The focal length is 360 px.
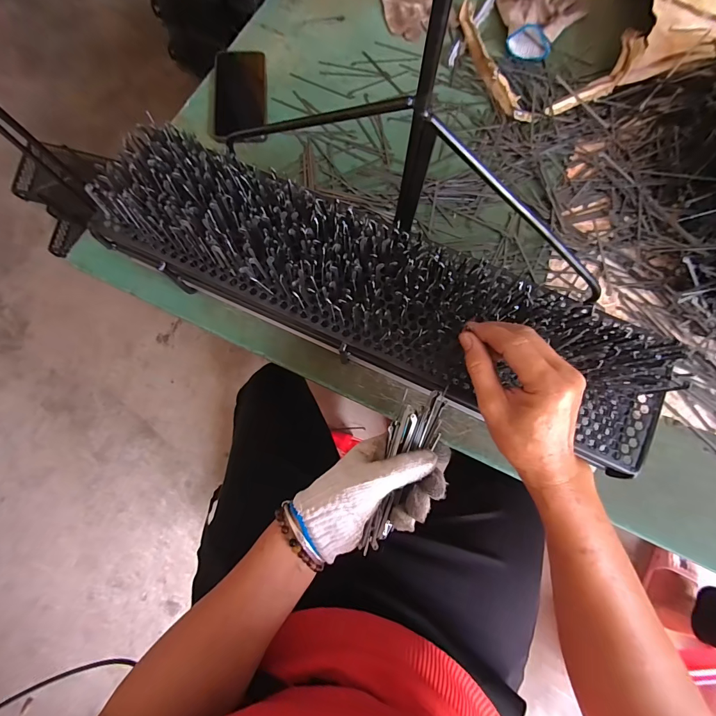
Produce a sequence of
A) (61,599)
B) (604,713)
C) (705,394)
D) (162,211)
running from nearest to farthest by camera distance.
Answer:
(604,713) → (162,211) → (705,394) → (61,599)

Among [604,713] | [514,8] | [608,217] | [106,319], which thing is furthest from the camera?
[106,319]

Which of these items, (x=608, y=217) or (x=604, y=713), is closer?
(x=604, y=713)

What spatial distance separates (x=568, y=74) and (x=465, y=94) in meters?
0.173

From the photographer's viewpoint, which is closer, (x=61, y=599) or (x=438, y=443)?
(x=438, y=443)

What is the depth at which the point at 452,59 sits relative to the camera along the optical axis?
0.573 metres

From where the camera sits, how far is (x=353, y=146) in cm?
52.9

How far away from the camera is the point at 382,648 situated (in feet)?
1.070

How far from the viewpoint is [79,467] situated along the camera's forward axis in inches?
38.61

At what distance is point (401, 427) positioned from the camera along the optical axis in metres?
0.325

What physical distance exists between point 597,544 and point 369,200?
0.455 m

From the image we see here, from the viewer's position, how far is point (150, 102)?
133.8cm

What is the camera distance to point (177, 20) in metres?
1.119

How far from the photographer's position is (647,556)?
3.136ft

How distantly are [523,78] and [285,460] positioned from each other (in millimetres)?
714

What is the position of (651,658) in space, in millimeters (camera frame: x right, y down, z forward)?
(194, 199, 236)

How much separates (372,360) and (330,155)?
0.344m

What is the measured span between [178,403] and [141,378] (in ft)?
0.476

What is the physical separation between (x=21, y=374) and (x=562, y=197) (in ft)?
4.658

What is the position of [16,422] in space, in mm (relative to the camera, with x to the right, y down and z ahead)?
(-961, 181, 1003)

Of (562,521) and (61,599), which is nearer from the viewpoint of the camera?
(562,521)

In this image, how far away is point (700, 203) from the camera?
483 mm

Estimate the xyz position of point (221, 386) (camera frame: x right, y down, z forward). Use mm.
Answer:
(-399, 84, 1046)
